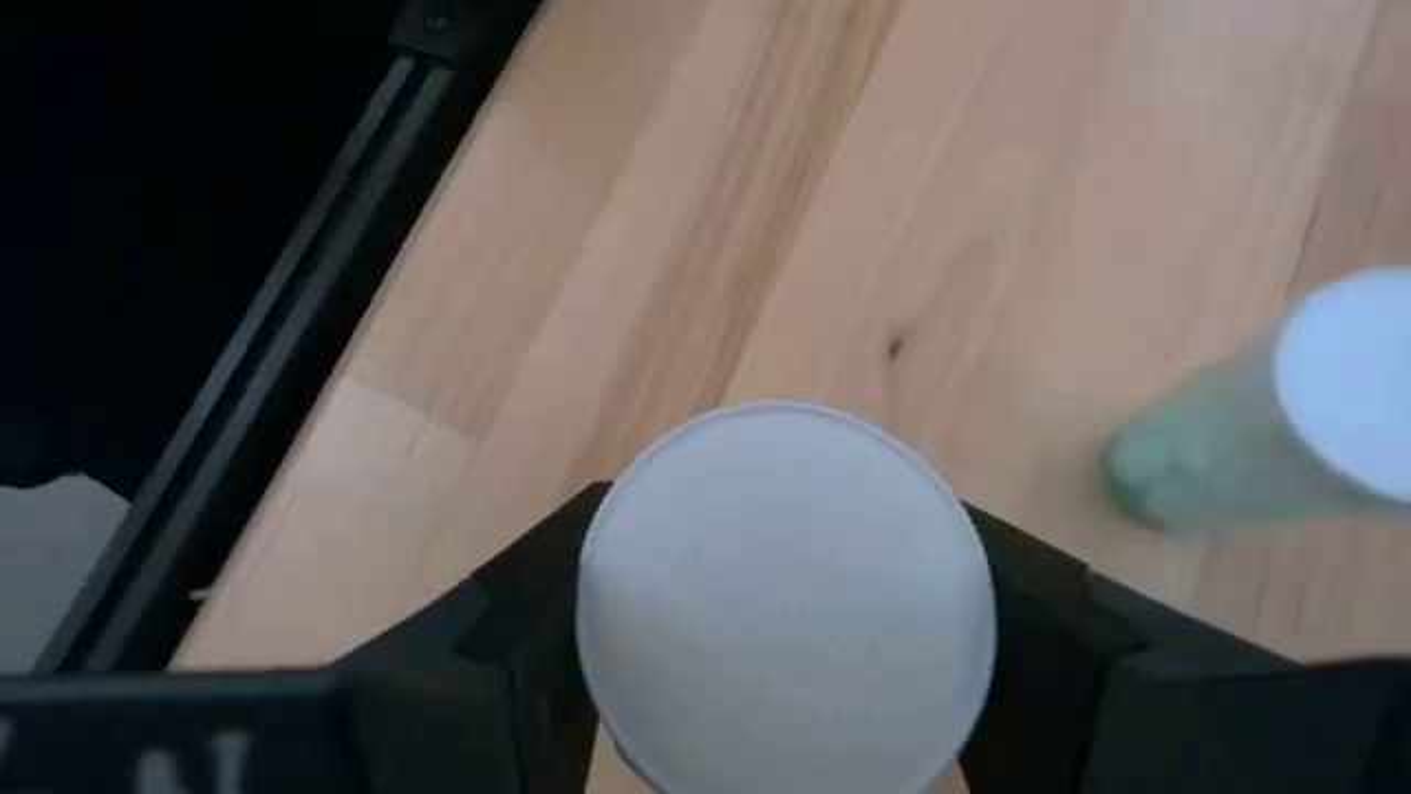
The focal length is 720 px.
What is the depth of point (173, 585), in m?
0.141
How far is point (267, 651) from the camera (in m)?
0.136
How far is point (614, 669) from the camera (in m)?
0.074
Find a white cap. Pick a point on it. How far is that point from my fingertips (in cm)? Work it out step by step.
Where the fingertips would meet: at (774, 518), depth ~ 10.9 cm
White cap: at (785, 594), depth ~ 7.4 cm
Forward = object depth - fingertip depth = 7.4 - 10.9 = -3.5 cm
Right of the fingertips ~ -0.2 cm
Down from the fingertips ~ 0.2 cm
Straight-line distance = sqrt(forward**2 + right**2 + down**2) = sqrt((-3.5)**2 + (-0.2)**2 + 0.2**2) = 3.5 cm
